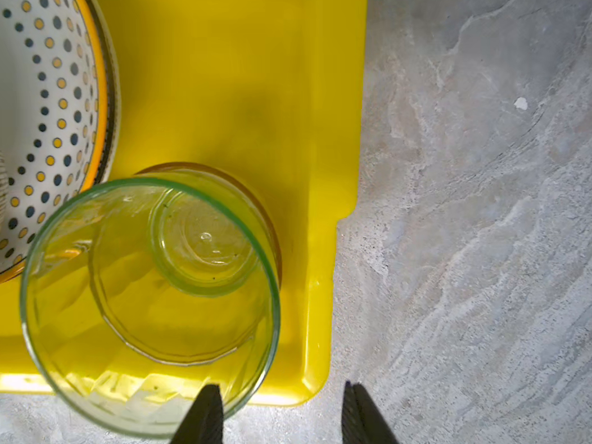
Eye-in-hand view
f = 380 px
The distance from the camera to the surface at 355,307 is 11 inches.
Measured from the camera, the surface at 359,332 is 11 inches away.
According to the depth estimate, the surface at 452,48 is 9 inches from the camera.
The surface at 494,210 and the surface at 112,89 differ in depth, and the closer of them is the surface at 112,89.
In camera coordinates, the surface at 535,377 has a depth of 11 inches.
